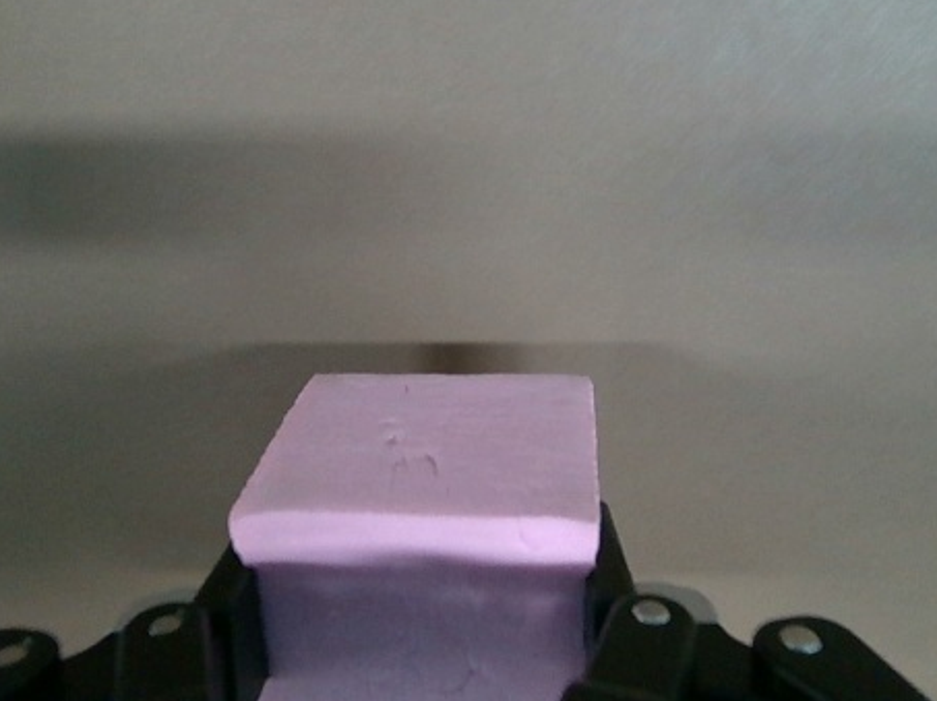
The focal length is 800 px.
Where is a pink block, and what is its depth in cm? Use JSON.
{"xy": [416, 513], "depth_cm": 12.7}
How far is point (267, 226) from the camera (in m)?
0.221
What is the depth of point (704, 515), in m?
0.235
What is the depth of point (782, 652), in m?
0.103
